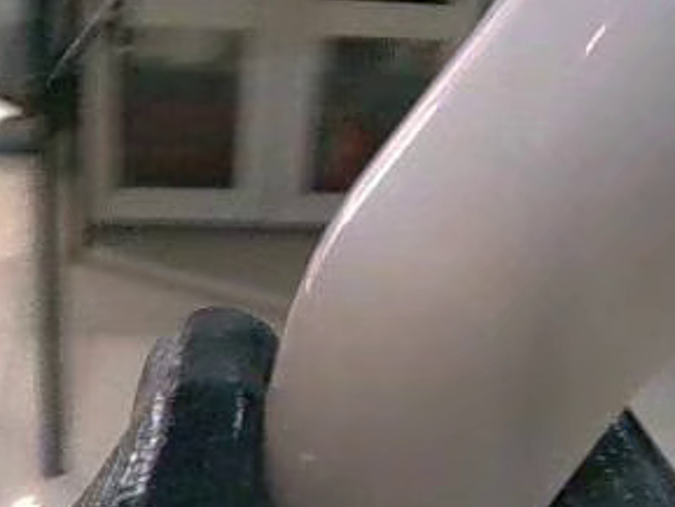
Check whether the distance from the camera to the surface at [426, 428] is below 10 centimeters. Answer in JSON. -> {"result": true}
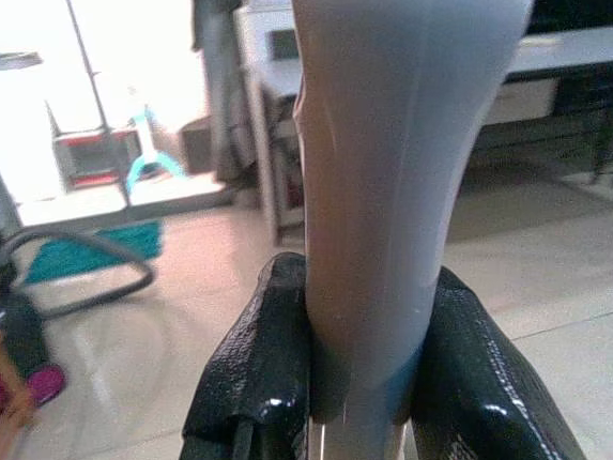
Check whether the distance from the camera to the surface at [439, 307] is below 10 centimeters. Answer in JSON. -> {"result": true}
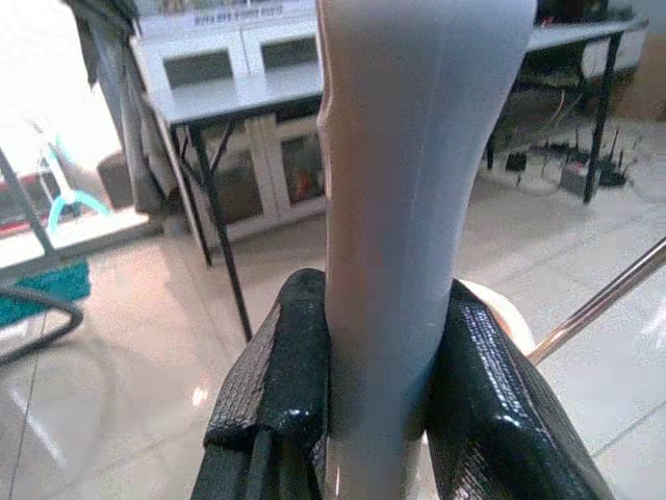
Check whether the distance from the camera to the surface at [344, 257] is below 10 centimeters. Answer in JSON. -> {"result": true}
